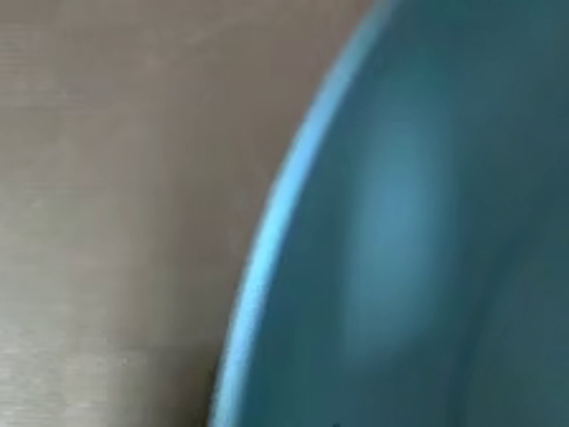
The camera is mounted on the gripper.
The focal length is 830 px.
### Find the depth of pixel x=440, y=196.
11.6 centimetres.

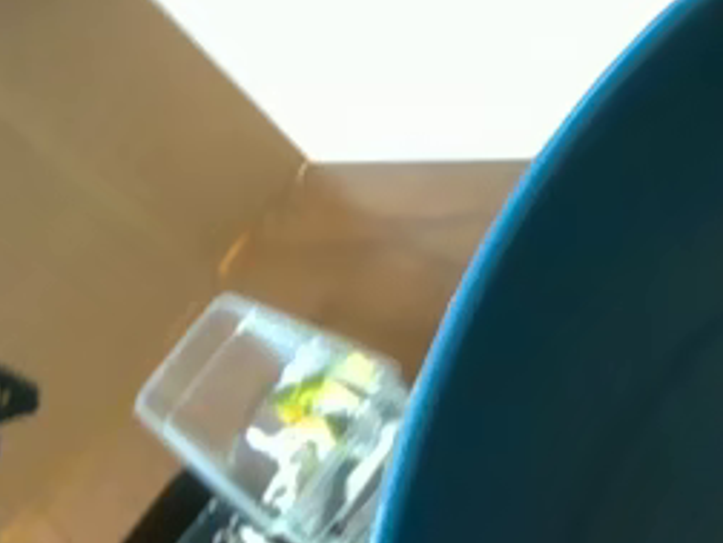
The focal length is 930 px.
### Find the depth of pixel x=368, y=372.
73.6 centimetres.

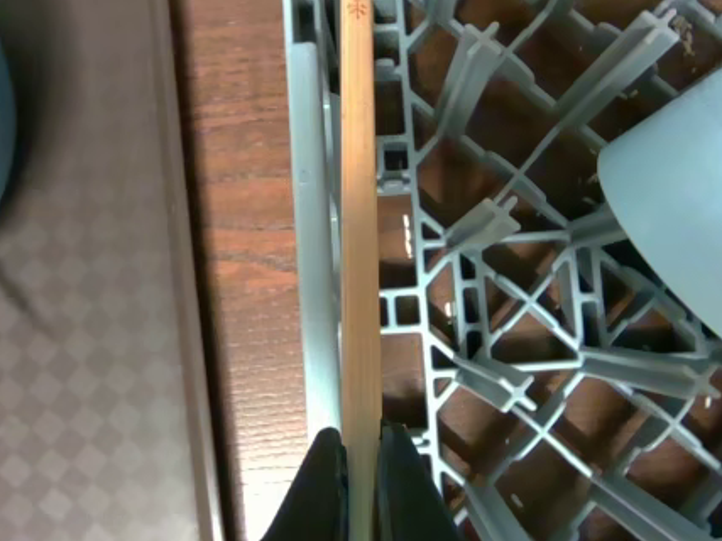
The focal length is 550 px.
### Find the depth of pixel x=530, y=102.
25.2 centimetres.

